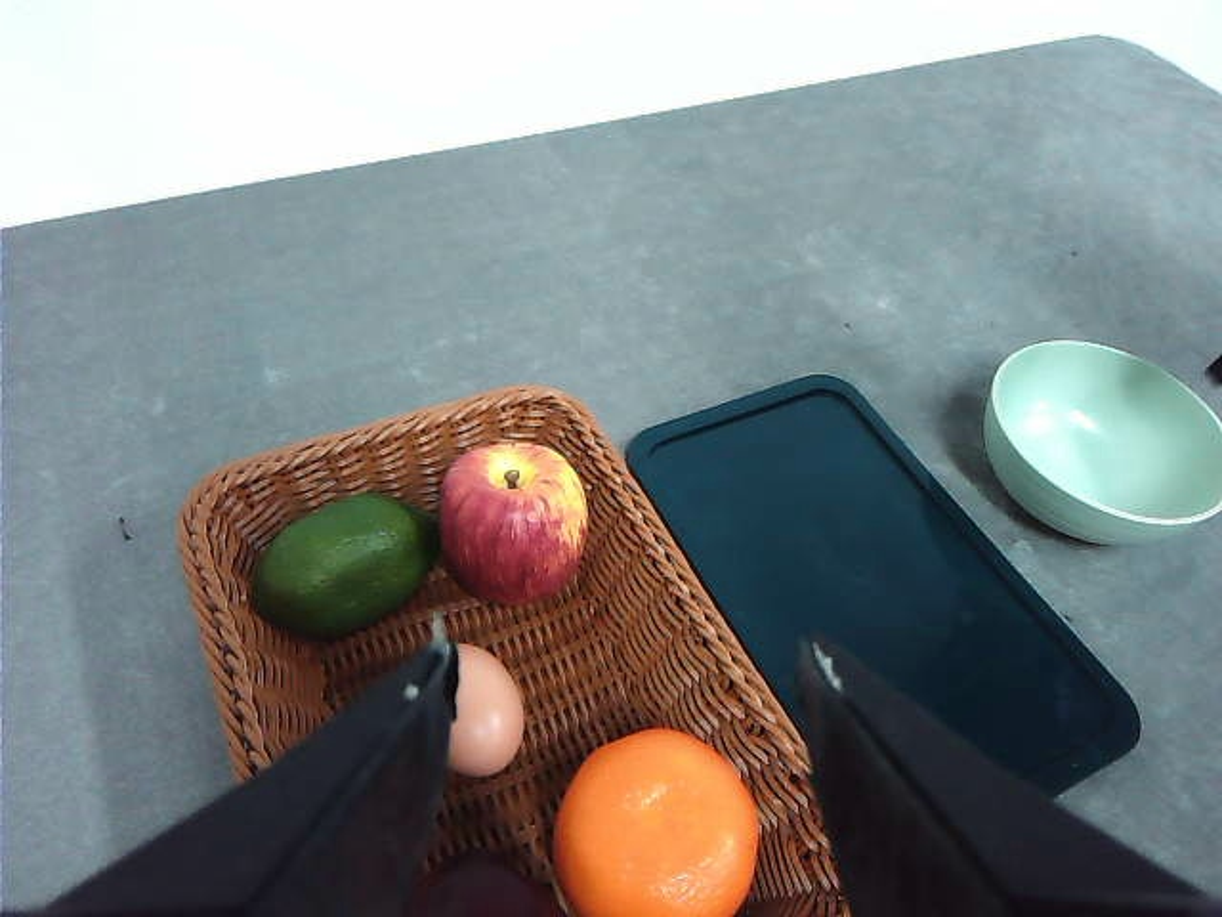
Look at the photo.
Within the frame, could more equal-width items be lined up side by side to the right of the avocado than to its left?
yes

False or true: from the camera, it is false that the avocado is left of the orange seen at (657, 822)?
false

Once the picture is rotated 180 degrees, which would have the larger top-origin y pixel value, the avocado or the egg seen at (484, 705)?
the avocado

